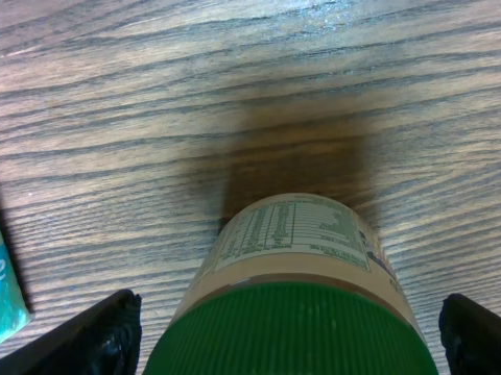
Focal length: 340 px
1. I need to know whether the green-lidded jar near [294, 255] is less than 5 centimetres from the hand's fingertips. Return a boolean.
True
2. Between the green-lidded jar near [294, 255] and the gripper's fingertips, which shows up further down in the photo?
The gripper's fingertips
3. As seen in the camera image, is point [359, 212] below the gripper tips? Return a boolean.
False
